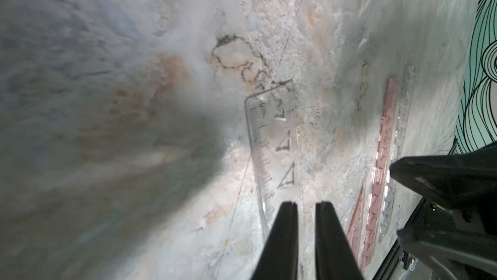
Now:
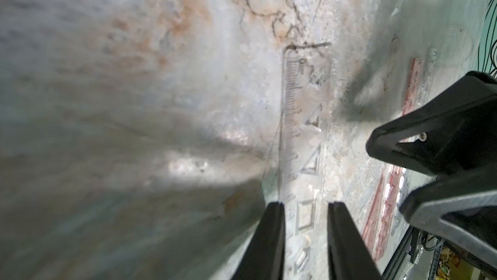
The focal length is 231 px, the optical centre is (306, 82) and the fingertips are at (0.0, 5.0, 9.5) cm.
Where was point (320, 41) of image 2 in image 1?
[287, 78]
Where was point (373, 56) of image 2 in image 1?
[343, 83]
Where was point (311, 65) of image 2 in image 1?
[279, 99]
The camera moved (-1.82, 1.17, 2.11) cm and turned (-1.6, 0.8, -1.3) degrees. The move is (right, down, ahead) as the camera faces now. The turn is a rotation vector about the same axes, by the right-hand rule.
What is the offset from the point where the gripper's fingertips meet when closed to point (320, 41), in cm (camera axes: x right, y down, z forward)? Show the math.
In image 1: (287, 78)
Lens distortion: small
Without the rotation = (287, 78) rotated by (1.6, -0.8, 1.3) degrees = (284, 71)
Shift in x = 284 - 320 = -36 px
Pixels from centre = 284 - 306 = -22 px
Depth = (focal length * move right - pixels from centre * move ahead) / shift = (231 * (-1.82) - (-22) * 2.11) / (-36) = (-420.42 - (-46.42)) / (-36) = -374 / (-36) = 10.4 cm
Right of the camera = (x - centre x) * depth / focal length = (320 - 306) * 10.4 / 231 = 0.6 cm
Down from the camera = (y - centre y) * depth / focal length = (41 - 82) * 10.4 / 231 = -1.8 cm
Offset = (right, down, depth) - fingertips = (0.6, -1.8, 10.4) - (0.0, 5.0, 9.5) = (0.6, -6.8, 0.9) cm
If I closed now, would that point be between the fingertips? no
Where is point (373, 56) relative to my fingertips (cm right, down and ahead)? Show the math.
In image 1: (343, 83)
Lens distortion: small
Without the rotation = (343, 83) rotated by (1.6, -0.8, 1.3) degrees = (340, 77)
Shift in x = 340 - 373 = -33 px
Pixels from centre = 340 - 306 = 34 px
Depth = (focal length * move right - pixels from centre * move ahead) / shift = (231 * (-1.82) - 34 * 2.11) / (-33) = (-420.42 - 71.74) / (-33) = -492.16 / (-33) = 14.9 cm
Right of the camera = (x - centre x) * depth / focal length = (373 - 306) * 14.9 / 231 = 4.3 cm
Down from the camera = (y - centre y) * depth / focal length = (56 - 82) * 14.9 / 231 = -1.7 cm
Offset = (right, down, depth) - fingertips = (4.3, -1.7, 14.9) - (0.0, 5.0, 9.5) = (4.3, -6.7, 5.4) cm
If I closed now, would that point be between the fingertips? no
